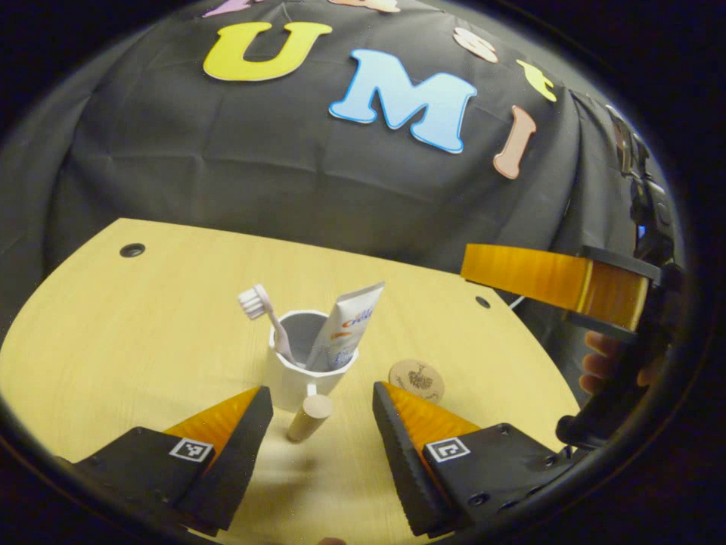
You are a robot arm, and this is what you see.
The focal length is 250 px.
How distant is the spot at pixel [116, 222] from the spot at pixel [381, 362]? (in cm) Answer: ~78.9 centimeters
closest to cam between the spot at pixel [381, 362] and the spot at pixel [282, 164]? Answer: the spot at pixel [381, 362]
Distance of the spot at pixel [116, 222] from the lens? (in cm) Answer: ~39.8 centimeters
